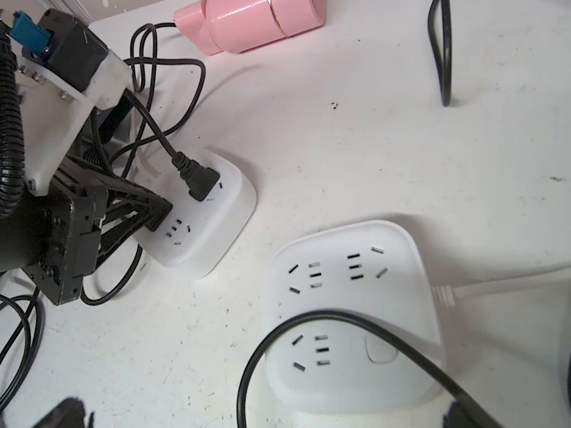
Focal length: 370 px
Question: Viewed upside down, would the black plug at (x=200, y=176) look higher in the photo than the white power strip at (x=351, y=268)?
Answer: no

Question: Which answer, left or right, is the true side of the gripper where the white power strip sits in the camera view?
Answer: right

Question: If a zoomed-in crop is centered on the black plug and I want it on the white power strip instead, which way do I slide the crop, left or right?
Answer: right

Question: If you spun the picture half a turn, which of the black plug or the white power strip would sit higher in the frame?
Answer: the white power strip

